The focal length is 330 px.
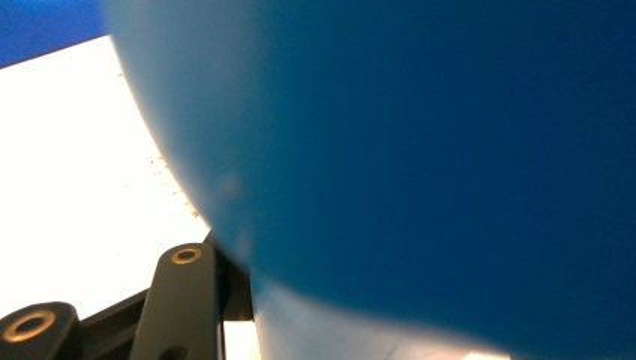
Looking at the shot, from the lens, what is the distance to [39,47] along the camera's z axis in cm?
29.1

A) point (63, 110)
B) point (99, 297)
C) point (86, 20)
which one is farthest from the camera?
point (86, 20)

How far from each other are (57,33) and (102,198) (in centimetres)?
20.8

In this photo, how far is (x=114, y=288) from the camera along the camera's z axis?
15.7 centimetres

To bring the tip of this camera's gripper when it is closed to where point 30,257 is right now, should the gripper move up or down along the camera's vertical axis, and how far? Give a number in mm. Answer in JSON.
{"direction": "down", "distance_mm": 33}

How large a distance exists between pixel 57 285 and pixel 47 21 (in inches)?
10.05

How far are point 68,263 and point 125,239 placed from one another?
0.090ft

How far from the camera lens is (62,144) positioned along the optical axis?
8.71 inches

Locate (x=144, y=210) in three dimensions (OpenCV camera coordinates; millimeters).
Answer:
(-100, 18, 187)

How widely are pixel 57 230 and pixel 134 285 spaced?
0.06 meters

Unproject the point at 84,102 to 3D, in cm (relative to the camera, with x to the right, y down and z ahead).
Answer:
(-18.2, -6.0, 25.2)

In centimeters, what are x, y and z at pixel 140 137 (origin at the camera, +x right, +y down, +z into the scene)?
(-12.5, -3.0, 22.8)

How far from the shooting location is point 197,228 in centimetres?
18.0

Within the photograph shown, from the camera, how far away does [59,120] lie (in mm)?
238

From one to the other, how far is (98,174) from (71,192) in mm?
18

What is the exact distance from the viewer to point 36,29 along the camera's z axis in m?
0.28

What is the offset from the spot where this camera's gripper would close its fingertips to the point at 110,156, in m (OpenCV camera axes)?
(-0.147, -0.022, 0.103)

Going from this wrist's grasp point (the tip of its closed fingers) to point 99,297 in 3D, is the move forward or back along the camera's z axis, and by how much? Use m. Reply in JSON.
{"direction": "forward", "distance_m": 0.041}

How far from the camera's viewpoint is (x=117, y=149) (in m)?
0.22

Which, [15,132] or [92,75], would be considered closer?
[15,132]

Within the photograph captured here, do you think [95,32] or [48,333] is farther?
[95,32]

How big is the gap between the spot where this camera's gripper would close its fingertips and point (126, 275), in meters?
0.12

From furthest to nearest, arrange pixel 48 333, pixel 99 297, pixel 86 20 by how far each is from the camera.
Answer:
1. pixel 86 20
2. pixel 99 297
3. pixel 48 333

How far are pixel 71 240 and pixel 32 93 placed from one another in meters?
0.16

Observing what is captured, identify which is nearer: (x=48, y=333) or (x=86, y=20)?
(x=48, y=333)

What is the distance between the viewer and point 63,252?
169 mm

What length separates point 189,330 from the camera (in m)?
0.05
